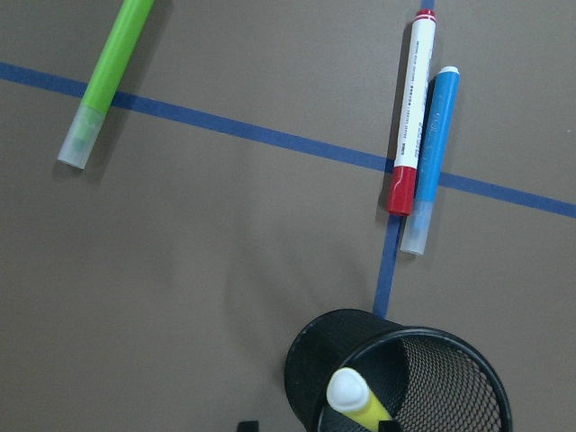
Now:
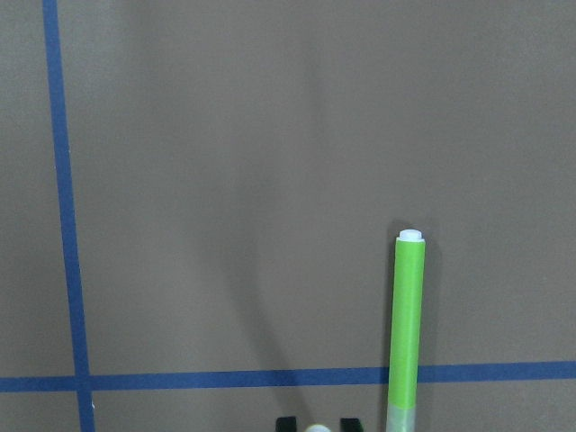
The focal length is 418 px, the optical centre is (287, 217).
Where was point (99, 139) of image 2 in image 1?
out of view
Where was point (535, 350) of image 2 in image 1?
[226, 108]
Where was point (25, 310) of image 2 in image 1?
out of view
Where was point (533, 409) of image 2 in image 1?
[210, 155]
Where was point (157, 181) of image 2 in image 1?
out of view
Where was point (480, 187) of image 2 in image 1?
out of view
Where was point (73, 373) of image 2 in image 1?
out of view
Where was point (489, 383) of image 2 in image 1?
[179, 124]
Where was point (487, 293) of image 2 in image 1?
[201, 50]
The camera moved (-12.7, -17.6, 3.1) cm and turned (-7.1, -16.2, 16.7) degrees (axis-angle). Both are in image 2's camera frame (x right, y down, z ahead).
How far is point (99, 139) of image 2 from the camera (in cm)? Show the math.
Match in image 1: out of view, so can't triangulate
Estimated depth ≈ 26.3 cm
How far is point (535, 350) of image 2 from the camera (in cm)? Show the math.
Match in image 1: (226, 108)
Lens distortion: small
Without the rotation = (226, 108) rotated by (7.1, 16.2, -16.7) degrees = (306, 58)
Disparity in y = 58 − 350 = -292 px
Pixels from centre = 58 − 217 = -159 px
Depth = (focal length × move down − pixels from centre × move ahead) / disparity = (418 × (-17.6) − (-159) × 3.1) / (-292) = (-7356.8 − (-492.9)) / (-292) = -6863.9 / (-292) = 23.5 cm
